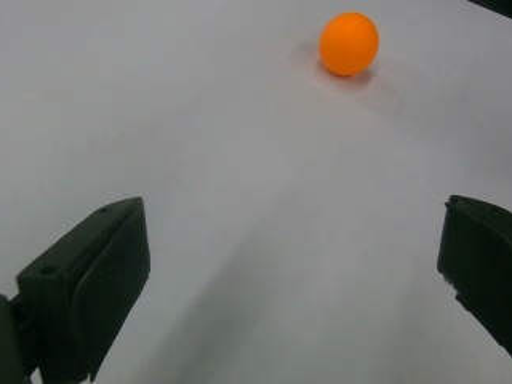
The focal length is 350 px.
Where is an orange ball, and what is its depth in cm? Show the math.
Pixel: (349, 36)
Edges: (320, 44), (378, 44)
Size in pixels = 378 - 320 = 58 px
Real size: about 3.7 cm
Depth = focal length * real size / size in pixels = 350 * 3.7 / 58 = 22.3 cm
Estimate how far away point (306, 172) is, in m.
0.195
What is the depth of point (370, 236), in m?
0.178
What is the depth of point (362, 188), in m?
0.195
